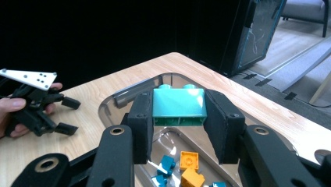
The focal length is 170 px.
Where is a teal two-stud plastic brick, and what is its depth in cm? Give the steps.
Pixel: (178, 105)
Edges: (179, 89), (179, 125)
Apparent size = 125 - 89 = 36 px
Real size ≈ 2.3 cm
Distance = focal length × real size / apparent size = 170 × 2.3 / 36 = 10.9 cm
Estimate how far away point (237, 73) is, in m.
1.713
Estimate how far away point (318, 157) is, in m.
0.322
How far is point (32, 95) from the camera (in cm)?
31.6
